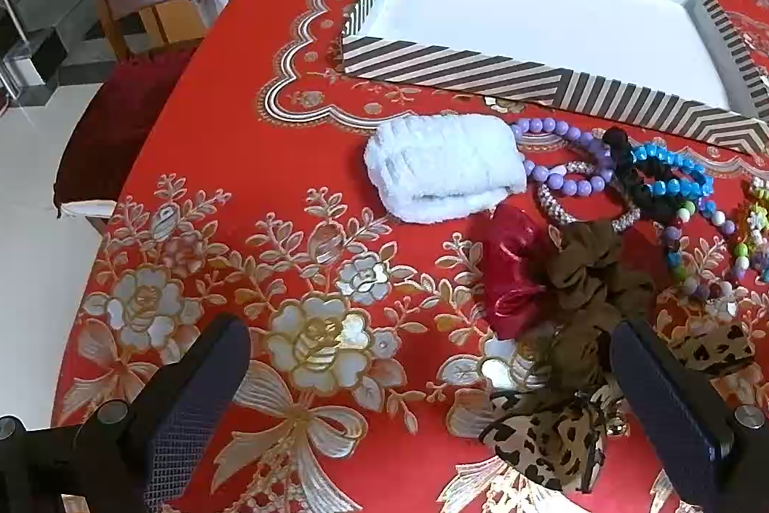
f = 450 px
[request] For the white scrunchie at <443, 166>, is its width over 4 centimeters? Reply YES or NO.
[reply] YES.
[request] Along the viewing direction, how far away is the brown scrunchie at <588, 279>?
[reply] 18.6 centimeters.
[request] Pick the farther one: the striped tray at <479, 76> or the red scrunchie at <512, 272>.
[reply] The striped tray.
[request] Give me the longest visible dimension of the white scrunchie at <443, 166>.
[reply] 8.2 centimeters.
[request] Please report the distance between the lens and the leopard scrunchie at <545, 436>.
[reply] 15.8 centimeters.
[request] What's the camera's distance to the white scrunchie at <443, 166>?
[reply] 21.8 centimeters.
